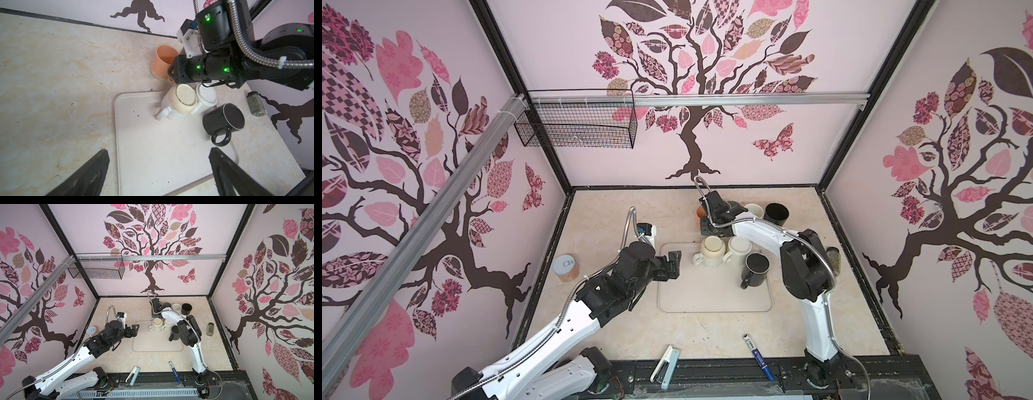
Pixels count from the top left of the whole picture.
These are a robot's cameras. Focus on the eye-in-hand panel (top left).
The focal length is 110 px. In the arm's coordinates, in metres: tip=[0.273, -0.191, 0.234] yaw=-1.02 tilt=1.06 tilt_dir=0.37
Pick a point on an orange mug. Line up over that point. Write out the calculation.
Orange mug: at (163, 62)
Going straight down, the gripper lands at: (131, 164)
Gap right in the image: about 0.060 m
Gap up in the image: about 0.258 m
Image right, in the arm's axes = (cos(yaw), sin(yaw)) = (cos(-1.02), sin(-1.02)) = (0.523, -0.852)
Image up, in the arm's axes = (-sin(yaw), cos(yaw)) = (0.852, 0.523)
Move = gap right * image right + gap up * image up = 0.060 * (0.523, -0.852) + 0.258 * (0.852, 0.523) = (0.251, 0.084) m
Goal = tip + move = (0.273, -0.191) + (0.251, 0.084) = (0.524, -0.107) m
Length of the move = sqrt(0.251^2 + 0.084^2) = 0.265 m
Lined up before the move (within 0.02 m)? 0.265 >= 0.02, so no
